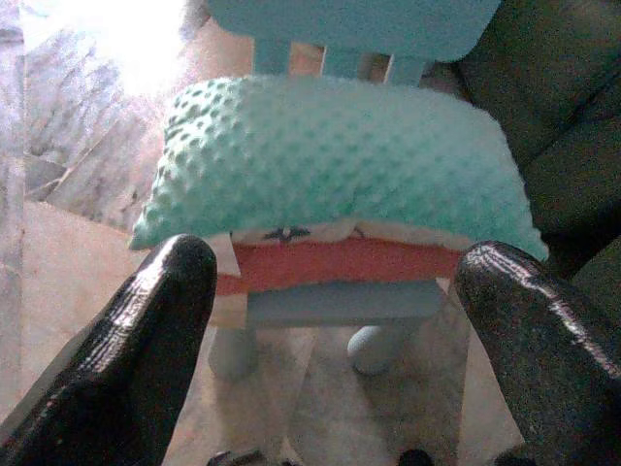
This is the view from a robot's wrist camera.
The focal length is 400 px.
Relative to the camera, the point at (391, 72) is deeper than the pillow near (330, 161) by 7 inches.
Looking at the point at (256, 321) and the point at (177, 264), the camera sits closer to the point at (177, 264).
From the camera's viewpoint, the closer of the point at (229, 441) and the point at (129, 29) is the point at (229, 441).
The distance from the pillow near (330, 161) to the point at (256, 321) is 9 inches.
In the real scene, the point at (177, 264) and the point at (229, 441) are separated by 28 inches, point to point.
